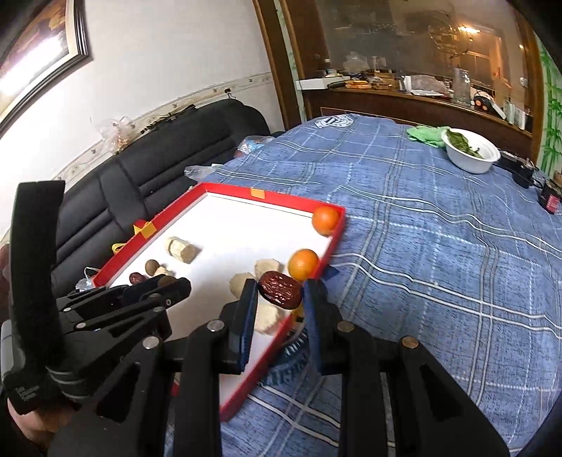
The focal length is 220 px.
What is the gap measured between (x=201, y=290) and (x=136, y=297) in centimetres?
7.9

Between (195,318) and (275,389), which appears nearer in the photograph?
(275,389)

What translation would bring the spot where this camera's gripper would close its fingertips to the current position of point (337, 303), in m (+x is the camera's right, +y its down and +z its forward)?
(0.051, 0.027, 0.050)

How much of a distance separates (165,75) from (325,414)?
5.033ft

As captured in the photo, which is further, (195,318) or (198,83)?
(198,83)

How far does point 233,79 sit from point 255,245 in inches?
56.76

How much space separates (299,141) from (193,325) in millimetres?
460

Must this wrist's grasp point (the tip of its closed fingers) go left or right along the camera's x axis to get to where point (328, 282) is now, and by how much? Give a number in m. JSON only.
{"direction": "right", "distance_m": 0.047}

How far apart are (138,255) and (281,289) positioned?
0.27 m

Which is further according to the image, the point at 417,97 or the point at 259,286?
the point at 417,97

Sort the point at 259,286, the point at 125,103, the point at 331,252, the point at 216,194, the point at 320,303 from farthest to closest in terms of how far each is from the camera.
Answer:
the point at 125,103, the point at 216,194, the point at 331,252, the point at 259,286, the point at 320,303

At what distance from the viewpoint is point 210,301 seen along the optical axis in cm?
20.6

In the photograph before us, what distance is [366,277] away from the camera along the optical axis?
0.20m

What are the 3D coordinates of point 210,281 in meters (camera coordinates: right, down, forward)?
(-0.074, 0.054, 0.225)

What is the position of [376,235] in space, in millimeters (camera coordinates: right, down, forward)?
(115, 4, 235)

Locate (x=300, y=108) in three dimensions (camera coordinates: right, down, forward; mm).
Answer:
(152, -854, 1325)

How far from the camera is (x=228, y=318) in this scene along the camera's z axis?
83mm

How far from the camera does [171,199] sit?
0.98m

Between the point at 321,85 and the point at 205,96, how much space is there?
75.3cm

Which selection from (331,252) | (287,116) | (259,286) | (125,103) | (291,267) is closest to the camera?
(259,286)

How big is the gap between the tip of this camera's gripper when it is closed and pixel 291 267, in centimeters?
7.1

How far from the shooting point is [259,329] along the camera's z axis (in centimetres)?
16.5

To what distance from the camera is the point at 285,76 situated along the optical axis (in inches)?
45.22

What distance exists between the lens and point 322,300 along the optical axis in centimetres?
9.4

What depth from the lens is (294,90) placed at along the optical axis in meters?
1.23

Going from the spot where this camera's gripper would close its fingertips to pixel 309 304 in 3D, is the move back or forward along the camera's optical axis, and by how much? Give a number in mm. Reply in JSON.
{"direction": "back", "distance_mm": 35}

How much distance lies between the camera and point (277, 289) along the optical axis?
0.376 ft
